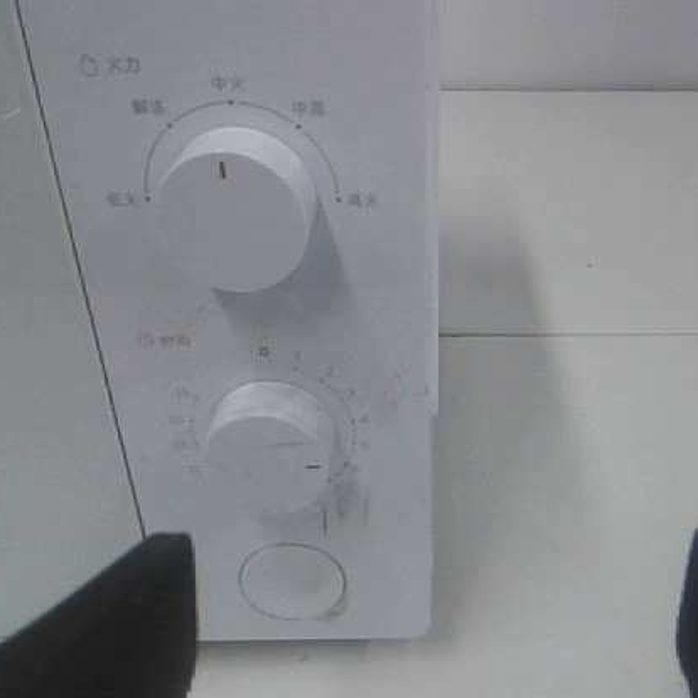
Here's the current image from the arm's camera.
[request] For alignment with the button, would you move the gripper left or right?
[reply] left
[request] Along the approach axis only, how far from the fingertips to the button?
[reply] 145 mm
